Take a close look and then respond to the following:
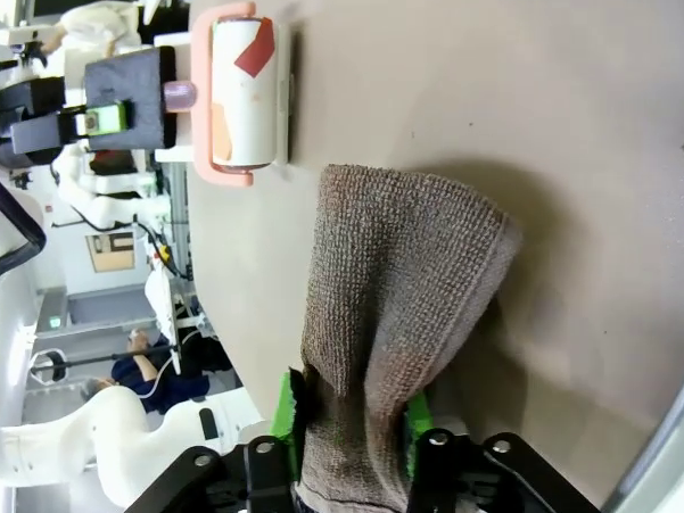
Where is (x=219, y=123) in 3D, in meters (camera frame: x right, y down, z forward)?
(-0.085, -0.093, 0.270)

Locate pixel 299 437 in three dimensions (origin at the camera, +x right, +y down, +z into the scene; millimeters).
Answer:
(-12, 53, 113)

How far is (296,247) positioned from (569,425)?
237mm

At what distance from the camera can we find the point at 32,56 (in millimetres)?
301

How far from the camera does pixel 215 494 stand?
0.084 meters

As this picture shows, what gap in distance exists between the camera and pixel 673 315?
0.093 meters

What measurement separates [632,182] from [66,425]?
2.548 ft

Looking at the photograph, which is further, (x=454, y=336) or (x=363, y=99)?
(x=363, y=99)

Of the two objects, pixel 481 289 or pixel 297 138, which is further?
pixel 297 138

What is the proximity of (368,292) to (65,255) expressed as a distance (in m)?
5.135

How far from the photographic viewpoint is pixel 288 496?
7.7cm

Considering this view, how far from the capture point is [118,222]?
1872mm

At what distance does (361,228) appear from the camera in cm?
12.1

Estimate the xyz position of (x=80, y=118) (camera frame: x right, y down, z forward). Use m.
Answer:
(-0.234, -0.126, 0.307)

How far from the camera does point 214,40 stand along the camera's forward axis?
10.01 inches

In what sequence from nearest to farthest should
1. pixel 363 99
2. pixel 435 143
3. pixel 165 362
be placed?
pixel 435 143
pixel 363 99
pixel 165 362

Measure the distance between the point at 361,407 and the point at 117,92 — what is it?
30.8 centimetres

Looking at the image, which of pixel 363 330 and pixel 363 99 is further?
pixel 363 99

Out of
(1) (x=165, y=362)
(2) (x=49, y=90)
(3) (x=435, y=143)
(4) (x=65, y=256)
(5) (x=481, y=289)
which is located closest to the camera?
(5) (x=481, y=289)

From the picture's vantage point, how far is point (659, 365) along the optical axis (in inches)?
3.81

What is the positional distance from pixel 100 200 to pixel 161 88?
6.285ft

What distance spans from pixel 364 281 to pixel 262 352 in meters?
0.346

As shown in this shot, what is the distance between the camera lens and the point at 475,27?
143 mm
